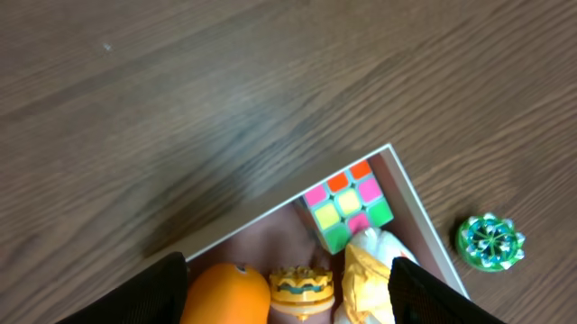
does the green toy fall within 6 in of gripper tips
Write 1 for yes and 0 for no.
0
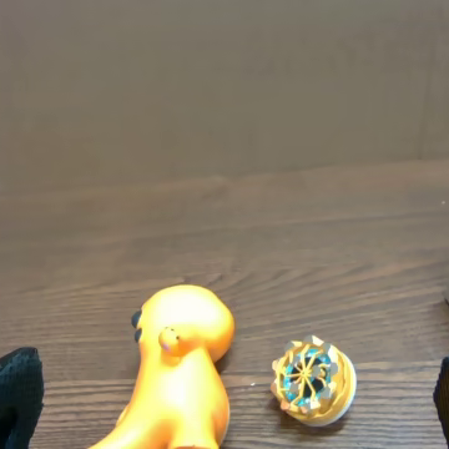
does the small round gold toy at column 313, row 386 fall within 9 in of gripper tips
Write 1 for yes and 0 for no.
1
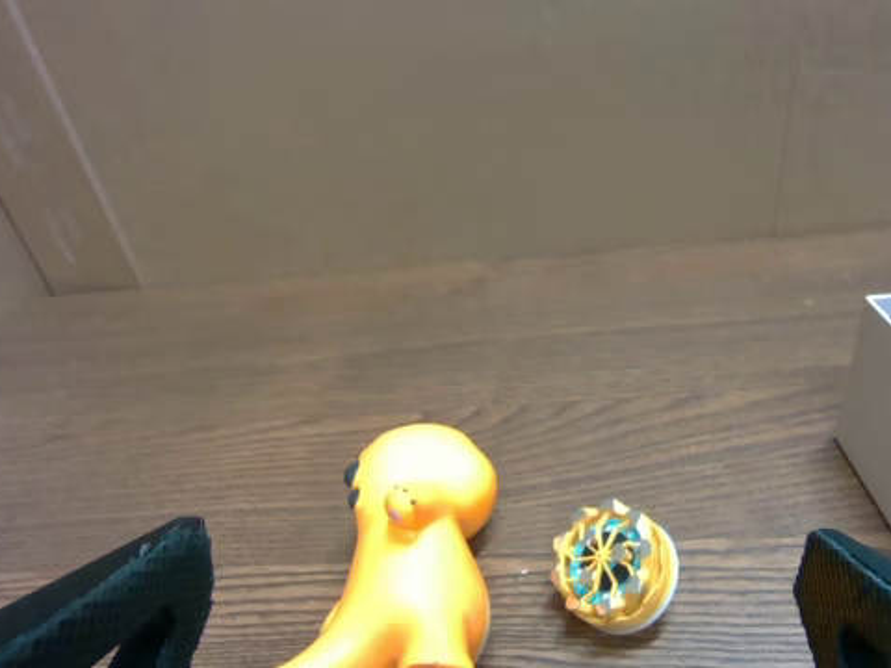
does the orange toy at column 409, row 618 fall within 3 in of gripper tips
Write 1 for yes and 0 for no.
0
